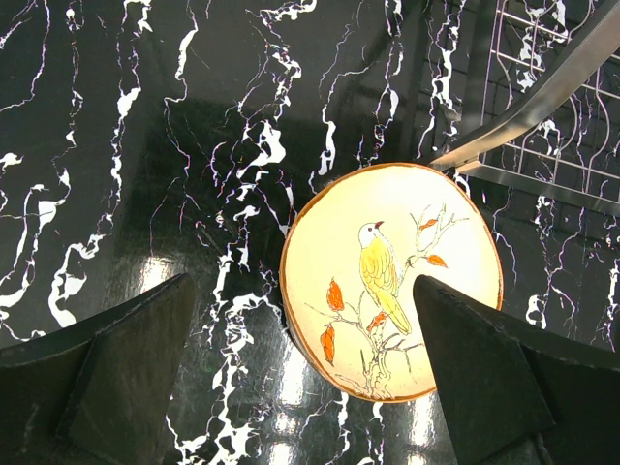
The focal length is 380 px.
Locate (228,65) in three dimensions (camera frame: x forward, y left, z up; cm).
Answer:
(33.5, 7.4, 15.2)

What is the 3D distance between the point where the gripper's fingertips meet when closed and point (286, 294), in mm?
148

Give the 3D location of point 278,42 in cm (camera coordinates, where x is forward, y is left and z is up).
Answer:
(34.7, 3.0, 17.9)

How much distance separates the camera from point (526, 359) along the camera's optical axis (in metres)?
0.074

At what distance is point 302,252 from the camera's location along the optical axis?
306 mm

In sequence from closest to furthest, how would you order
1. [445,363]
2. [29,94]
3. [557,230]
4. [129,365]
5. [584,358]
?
1. [584,358]
2. [129,365]
3. [445,363]
4. [29,94]
5. [557,230]

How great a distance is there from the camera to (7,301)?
286 mm

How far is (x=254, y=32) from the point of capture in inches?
13.49

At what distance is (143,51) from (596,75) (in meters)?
0.480

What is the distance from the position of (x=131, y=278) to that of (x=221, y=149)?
13.1cm

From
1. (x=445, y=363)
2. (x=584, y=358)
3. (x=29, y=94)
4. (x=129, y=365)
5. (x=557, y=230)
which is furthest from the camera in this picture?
(x=557, y=230)

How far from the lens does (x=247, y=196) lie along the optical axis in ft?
1.086

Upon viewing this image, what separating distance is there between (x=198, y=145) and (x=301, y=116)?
0.318 feet

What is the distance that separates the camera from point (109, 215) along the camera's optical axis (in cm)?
30.6

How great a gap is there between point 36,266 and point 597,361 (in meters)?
0.348

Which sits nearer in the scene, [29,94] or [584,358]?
[584,358]

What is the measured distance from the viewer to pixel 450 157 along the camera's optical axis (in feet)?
1.005

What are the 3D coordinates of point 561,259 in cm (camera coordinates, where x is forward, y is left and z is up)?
(39.8, -26.6, -2.5)

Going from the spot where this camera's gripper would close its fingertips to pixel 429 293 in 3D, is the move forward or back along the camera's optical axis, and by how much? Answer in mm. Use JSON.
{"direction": "back", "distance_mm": 18}

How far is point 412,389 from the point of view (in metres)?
0.317

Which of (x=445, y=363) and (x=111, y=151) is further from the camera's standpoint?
(x=111, y=151)

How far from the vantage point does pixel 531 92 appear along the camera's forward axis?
0.221 m

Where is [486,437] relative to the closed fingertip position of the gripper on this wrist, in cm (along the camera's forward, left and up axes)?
(-5.9, -4.4, -3.0)

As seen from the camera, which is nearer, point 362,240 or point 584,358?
point 584,358

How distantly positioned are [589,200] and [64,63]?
1.735 ft

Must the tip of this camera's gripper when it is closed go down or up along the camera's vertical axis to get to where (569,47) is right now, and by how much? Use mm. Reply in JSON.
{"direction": "up", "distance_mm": 121}

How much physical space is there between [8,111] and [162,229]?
0.149 m
